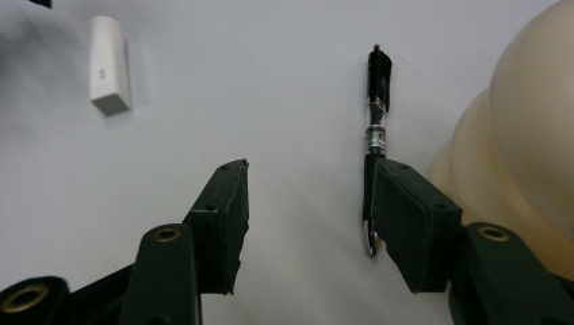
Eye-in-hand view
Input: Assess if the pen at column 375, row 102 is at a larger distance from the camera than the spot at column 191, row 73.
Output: No.
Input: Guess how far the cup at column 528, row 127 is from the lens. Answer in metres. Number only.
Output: 0.075
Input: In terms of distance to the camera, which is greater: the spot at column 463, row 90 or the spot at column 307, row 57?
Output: spot at column 307, row 57
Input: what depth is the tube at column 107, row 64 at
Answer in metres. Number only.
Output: 0.208
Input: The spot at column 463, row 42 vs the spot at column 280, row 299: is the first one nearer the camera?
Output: No.
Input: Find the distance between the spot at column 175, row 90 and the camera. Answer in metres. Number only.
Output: 0.218
